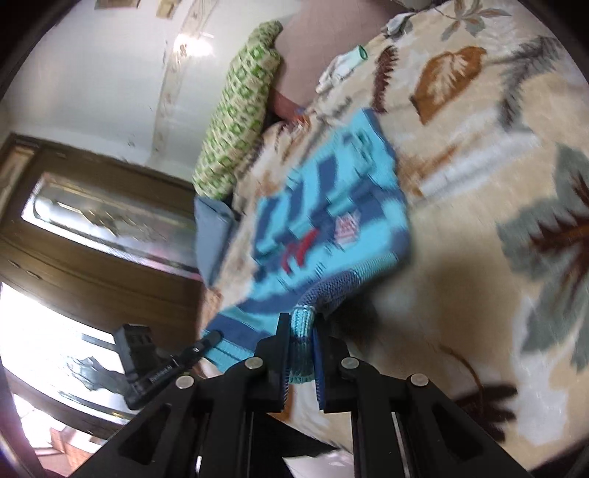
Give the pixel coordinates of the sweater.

column 331, row 217

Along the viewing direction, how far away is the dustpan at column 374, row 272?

not in view

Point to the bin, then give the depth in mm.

not in the image

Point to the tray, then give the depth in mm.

not in the image

